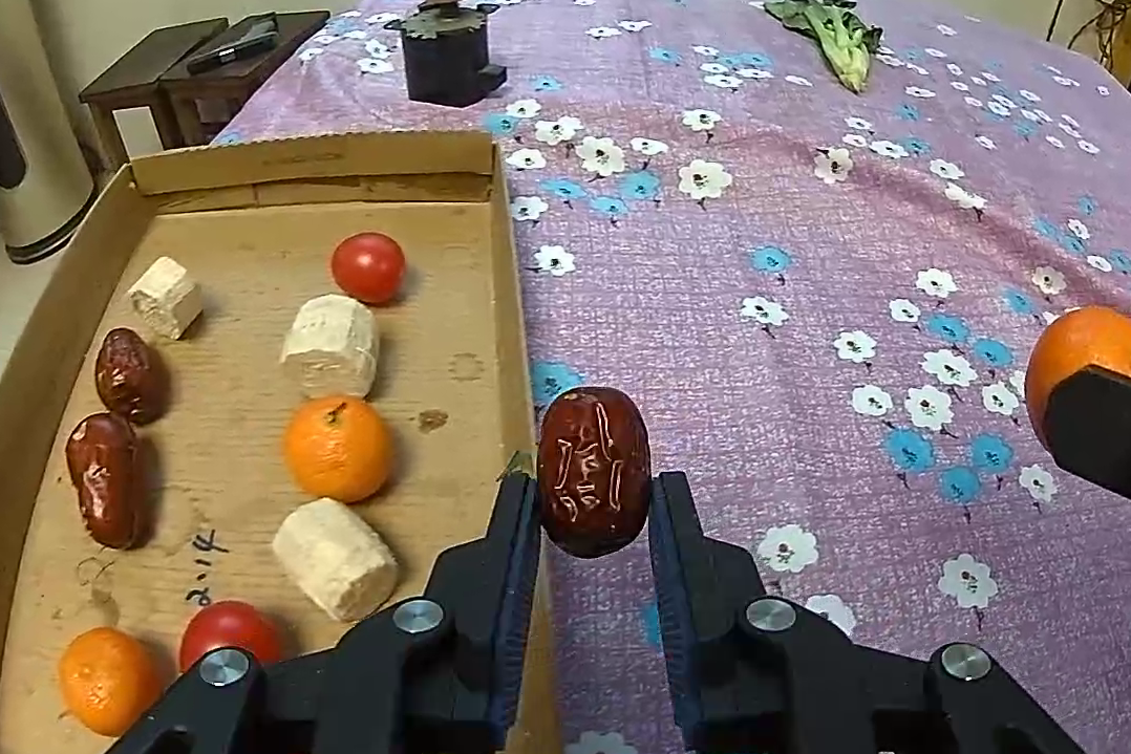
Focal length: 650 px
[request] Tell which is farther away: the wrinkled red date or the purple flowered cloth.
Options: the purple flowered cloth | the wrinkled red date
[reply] the purple flowered cloth
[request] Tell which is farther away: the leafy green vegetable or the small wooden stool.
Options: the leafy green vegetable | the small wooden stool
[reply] the small wooden stool
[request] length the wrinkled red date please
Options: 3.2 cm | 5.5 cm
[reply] 3.2 cm
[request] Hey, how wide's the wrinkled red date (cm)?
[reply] 2.1 cm
